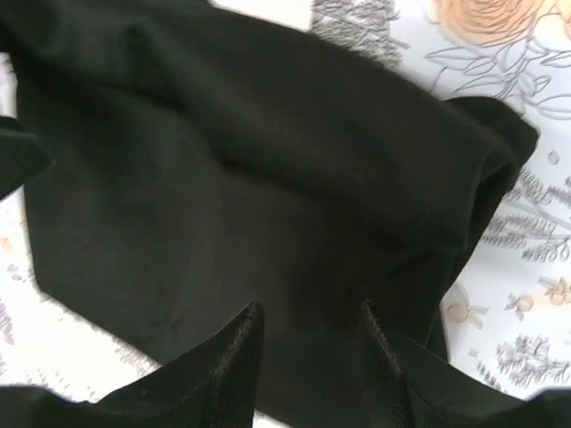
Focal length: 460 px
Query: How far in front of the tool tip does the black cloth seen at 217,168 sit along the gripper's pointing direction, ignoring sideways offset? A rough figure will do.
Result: Estimated 3 inches.
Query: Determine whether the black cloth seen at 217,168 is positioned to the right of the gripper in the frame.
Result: no
